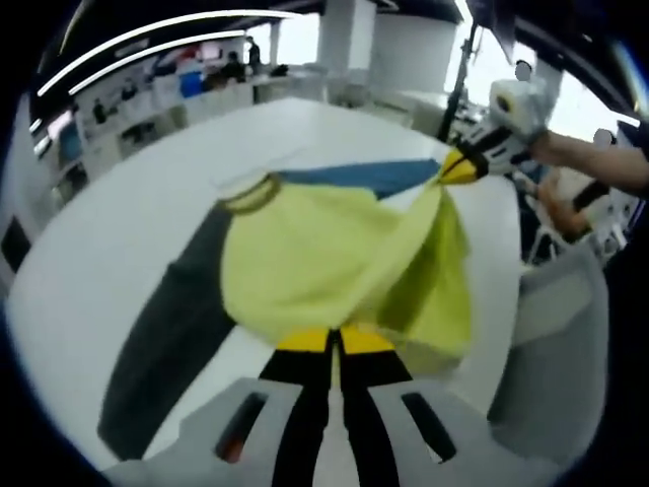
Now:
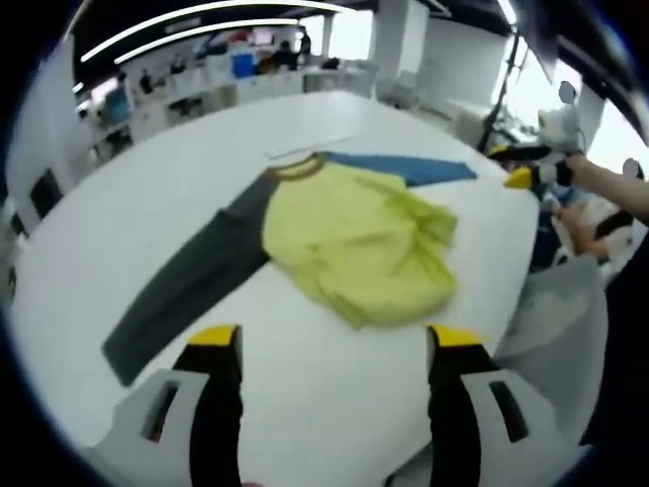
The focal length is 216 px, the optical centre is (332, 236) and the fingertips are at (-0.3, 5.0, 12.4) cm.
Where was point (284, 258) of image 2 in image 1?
[251, 320]
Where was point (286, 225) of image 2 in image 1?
[247, 275]
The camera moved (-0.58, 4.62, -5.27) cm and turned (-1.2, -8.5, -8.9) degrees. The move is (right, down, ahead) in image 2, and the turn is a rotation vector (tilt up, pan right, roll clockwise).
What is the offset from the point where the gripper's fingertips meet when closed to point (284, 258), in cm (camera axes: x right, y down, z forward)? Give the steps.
In image 1: (251, 320)
Lens distortion: too large to triangulate
Depth ≈ 28.2 cm
Right of the camera ≈ -6.4 cm
Down from the camera ≈ 2.8 cm
Offset = (right, down, depth) - fingertips = (-6.4, 2.8, 28.2) - (-0.3, 5.0, 12.4) = (-6.1, -2.2, 15.8) cm
Would the fingertips close on that exact spot? no
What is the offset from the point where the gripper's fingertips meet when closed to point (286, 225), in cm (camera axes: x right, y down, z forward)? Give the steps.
In image 1: (247, 275)
Lens distortion: small
Without the rotation = (247, 275) rotated by (1.2, 8.5, 8.9) degrees = (278, 258)
Shift in y = 258 - 225 = 33 px
Pixels from centre = 258 - 236 = 22 px
Depth = (focal length * move down - pixels from centre * move ahead) / shift = (216 * 4.62 - 22 * (-5.27)) / 33 = (997.92 - (-115.94)) / 33 = 1113.86 / 33 = 33.8 cm
Right of the camera ≈ -7.3 cm
Down from the camera ≈ -1.8 cm
Offset = (right, down, depth) - fingertips = (-7.3, -1.8, 33.8) - (-0.3, 5.0, 12.4) = (-7.0, -6.8, 21.4) cm
Would the fingertips close on that exact spot? no
